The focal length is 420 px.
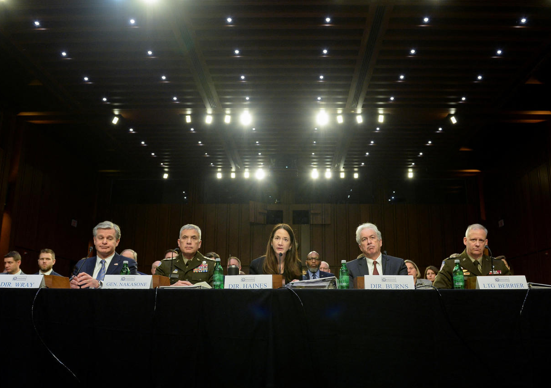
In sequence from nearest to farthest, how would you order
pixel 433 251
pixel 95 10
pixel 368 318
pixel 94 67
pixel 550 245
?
pixel 368 318 < pixel 95 10 < pixel 94 67 < pixel 550 245 < pixel 433 251

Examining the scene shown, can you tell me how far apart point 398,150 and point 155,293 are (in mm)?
9314

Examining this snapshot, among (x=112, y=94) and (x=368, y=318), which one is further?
(x=112, y=94)

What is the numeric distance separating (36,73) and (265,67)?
13.0 feet

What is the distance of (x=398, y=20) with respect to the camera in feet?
19.5

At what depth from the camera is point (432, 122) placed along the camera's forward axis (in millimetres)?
8939

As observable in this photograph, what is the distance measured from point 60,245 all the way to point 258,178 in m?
5.57

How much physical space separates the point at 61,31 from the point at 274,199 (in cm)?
767

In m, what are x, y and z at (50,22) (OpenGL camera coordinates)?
(-3.22, 2.46, -5.99)

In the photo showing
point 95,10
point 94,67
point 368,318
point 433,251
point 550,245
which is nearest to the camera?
point 368,318

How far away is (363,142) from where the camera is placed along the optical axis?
10.0m

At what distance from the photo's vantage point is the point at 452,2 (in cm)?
552

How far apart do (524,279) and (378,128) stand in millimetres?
7227

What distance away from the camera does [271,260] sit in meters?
3.41

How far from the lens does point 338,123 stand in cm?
896

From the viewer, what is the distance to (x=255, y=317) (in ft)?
6.88

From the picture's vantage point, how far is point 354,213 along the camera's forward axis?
12502mm

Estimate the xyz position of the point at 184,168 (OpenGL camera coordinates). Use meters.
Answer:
(-2.65, 0.73, -12.19)

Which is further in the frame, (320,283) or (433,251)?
(433,251)

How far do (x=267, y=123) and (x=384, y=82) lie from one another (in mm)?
2702

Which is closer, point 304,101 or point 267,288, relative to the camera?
point 267,288

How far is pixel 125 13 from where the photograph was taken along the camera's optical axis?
5.81 meters

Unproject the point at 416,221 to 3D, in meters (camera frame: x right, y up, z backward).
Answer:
(4.17, -0.81, -12.35)
